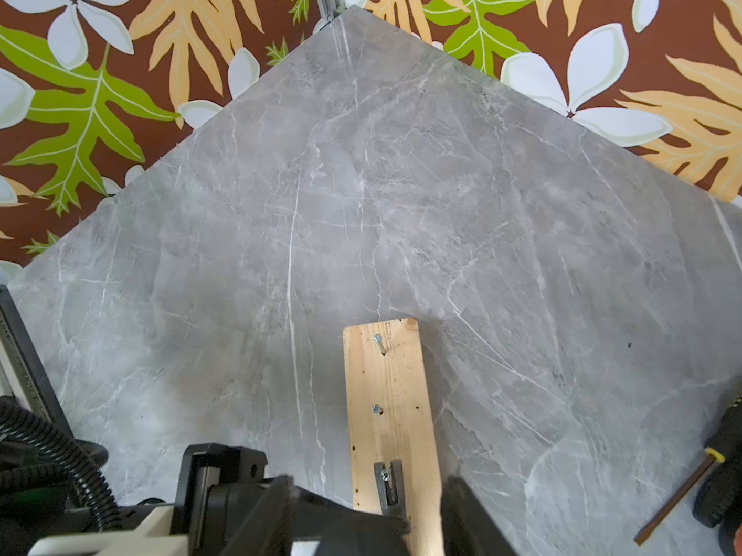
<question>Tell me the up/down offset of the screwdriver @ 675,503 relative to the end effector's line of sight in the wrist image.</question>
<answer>Around 19.9 cm down, I think.</answer>
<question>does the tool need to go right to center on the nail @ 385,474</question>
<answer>Yes.</answer>
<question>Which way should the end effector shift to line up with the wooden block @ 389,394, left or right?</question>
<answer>Right, as far as I can tell.</answer>
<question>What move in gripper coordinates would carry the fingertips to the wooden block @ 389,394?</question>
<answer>The gripper should go 2.1 cm right, 14.2 cm down and 19.8 cm forward.</answer>
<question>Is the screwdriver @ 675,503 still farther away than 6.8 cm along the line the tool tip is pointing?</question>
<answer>Yes.</answer>
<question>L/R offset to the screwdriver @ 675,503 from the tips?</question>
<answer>Estimate: 26.6 cm right.</answer>
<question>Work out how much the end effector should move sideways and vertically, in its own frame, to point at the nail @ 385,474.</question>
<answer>Aligning the claw with the nail @ 385,474 in the tool frame takes 1.6 cm right and 17.8 cm down.</answer>
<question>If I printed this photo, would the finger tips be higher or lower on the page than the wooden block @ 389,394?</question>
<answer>The finger tips are lower in the photo.</answer>
